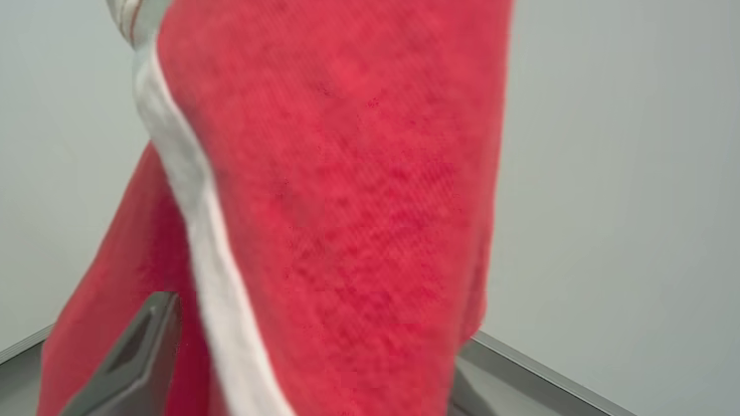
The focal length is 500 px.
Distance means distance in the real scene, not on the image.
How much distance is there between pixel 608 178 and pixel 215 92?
1.799ft

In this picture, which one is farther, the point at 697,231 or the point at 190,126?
the point at 697,231

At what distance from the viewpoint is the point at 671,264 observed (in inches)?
21.92

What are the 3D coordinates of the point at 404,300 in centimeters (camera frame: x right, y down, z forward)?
(0.5, 1.4, 7.3)

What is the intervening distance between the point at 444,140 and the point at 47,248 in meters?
0.583

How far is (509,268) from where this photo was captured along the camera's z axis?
64.5 centimetres

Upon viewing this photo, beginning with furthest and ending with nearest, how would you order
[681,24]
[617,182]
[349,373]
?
1. [617,182]
2. [681,24]
3. [349,373]

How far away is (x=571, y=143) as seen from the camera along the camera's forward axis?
56.5 cm

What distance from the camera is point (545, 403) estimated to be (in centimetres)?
69.0

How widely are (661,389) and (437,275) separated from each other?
25.39 inches

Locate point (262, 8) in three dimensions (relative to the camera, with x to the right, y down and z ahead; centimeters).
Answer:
(-1.6, -2.9, 7.4)

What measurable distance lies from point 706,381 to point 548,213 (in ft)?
0.782

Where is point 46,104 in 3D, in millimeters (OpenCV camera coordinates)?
(-323, -109, 455)

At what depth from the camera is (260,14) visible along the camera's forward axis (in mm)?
74

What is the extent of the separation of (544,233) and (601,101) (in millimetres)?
150

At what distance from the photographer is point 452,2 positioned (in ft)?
0.251

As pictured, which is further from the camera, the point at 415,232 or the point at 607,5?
the point at 607,5

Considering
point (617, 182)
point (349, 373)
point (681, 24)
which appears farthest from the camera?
point (617, 182)

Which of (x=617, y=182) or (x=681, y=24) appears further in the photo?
(x=617, y=182)

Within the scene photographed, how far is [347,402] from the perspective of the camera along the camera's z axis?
7.0cm

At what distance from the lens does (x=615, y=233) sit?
0.572 metres

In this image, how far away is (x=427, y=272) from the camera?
0.074 meters
